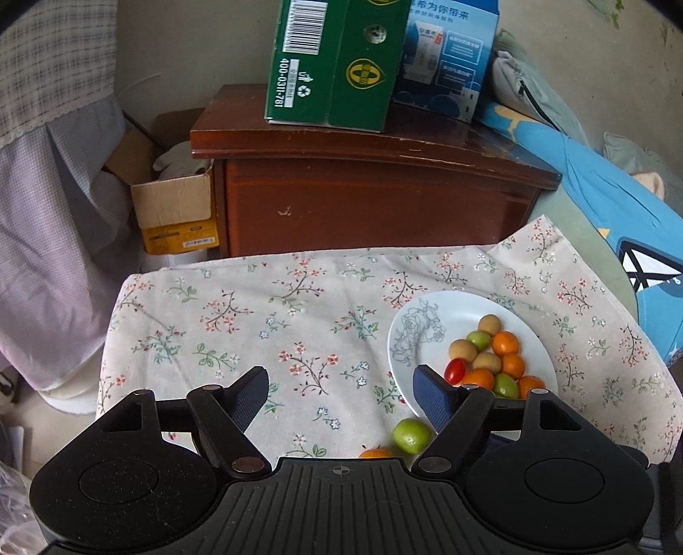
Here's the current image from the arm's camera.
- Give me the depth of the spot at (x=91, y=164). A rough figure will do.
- 30 centimetres.
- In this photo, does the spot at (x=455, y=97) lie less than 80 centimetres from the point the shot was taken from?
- Yes.
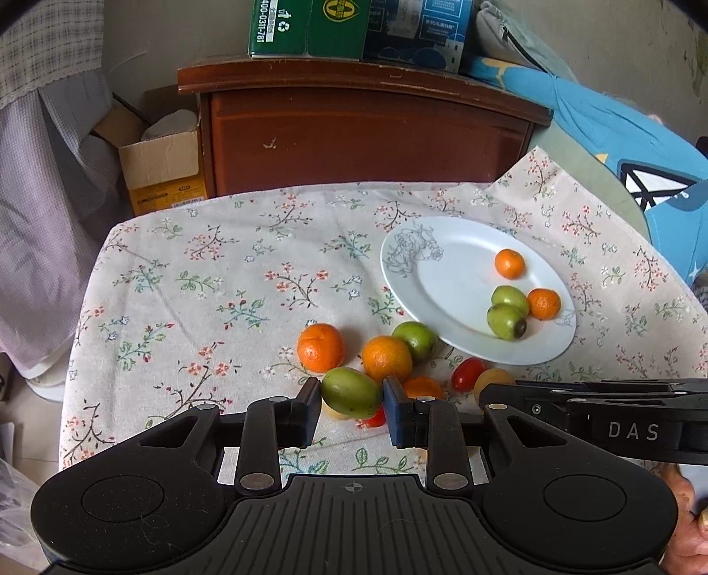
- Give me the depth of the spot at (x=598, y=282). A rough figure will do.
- 35 centimetres.
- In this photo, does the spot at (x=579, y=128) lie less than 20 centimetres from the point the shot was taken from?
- No.
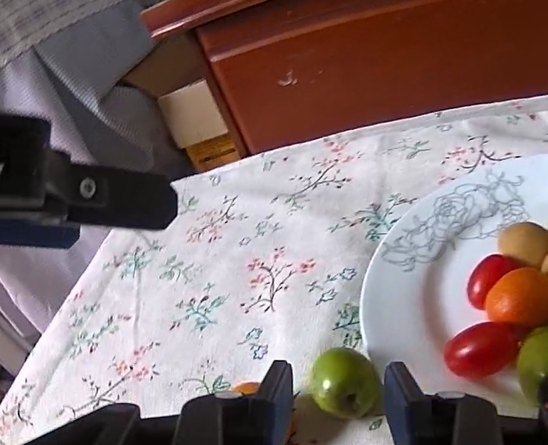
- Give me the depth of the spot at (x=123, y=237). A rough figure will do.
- 44 centimetres.
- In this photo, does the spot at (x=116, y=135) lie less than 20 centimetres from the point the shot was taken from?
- No.
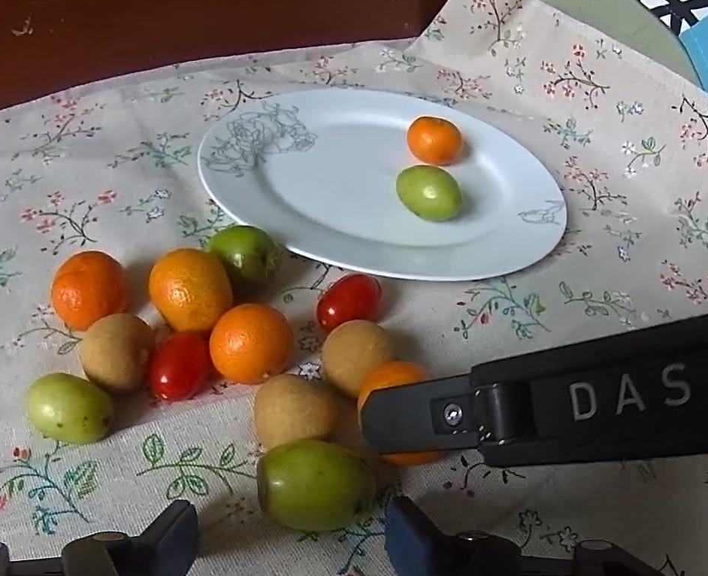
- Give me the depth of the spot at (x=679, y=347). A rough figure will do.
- 7 centimetres.
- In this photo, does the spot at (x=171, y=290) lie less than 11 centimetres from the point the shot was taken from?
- No.
